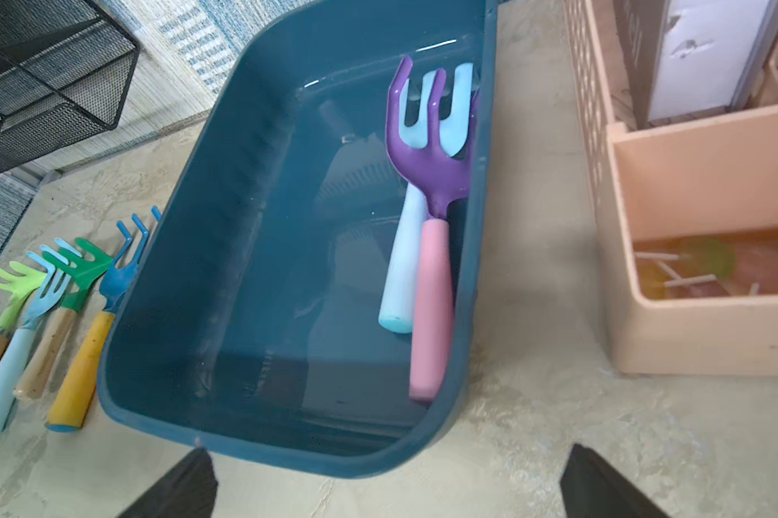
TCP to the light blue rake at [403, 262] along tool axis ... 0.158 meters.
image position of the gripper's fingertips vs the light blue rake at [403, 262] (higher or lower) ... Lower.
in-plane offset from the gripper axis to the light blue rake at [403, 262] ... 0.006 meters right, 0.021 meters down.
